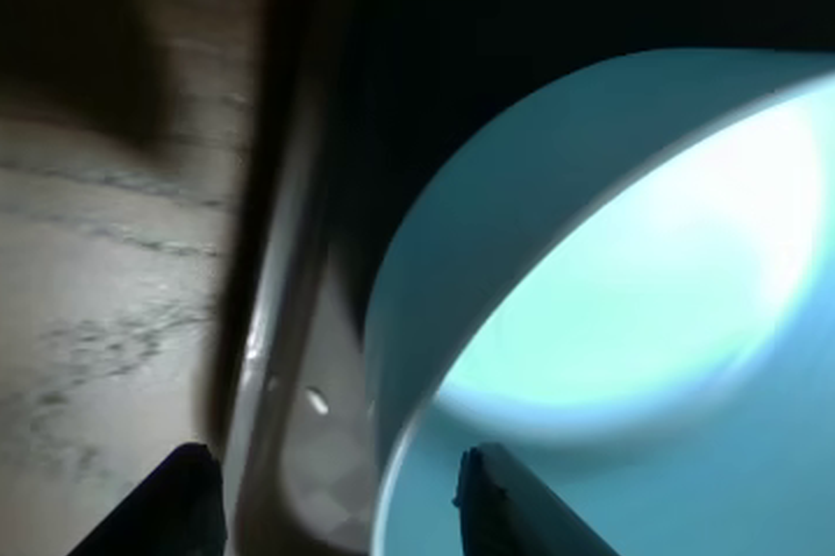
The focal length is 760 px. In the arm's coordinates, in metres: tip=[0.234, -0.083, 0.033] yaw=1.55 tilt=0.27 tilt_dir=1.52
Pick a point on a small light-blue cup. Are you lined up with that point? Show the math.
Small light-blue cup: at (784, 431)
Where the gripper would land: (263, 302)
Error right in the picture ≈ 0.100 m
Error up in the picture ≈ -0.031 m
Picture right, in the arm's axes = (cos(yaw), sin(yaw)) = (cos(1.55), sin(1.55)) = (0.021, 1.000)
Picture up, in the arm's axes = (-sin(yaw), cos(yaw)) = (-1.000, 0.021)
Move = error right * picture right + error up * picture up = 0.100 * (0.021, 1.000) + (-0.031) * (-1.000, 0.021) = (0.033, 0.099) m
New position = tip + move = (0.234, -0.083) + (0.033, 0.099) = (0.267, 0.016) m
Length of the move = sqrt(0.033^2 + 0.099^2) = 0.104 m
Lined up (within 0.02 m)? 0.104 >= 0.02, so no
